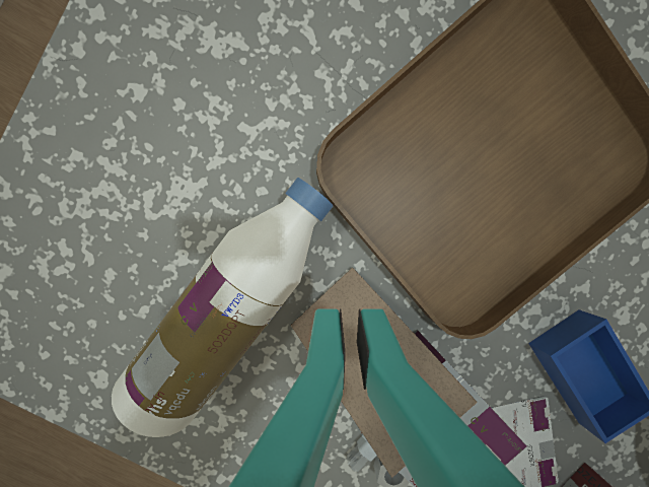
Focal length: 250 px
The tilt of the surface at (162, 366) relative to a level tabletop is 13°.
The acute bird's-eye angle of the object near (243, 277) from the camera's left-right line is 52°.
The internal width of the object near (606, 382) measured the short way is 0.04 meters.
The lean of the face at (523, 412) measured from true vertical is 90°.
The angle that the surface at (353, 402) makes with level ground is 32°.
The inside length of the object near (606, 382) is 0.08 meters.
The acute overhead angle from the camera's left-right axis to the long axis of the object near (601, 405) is 55°.
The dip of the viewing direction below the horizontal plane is 84°.
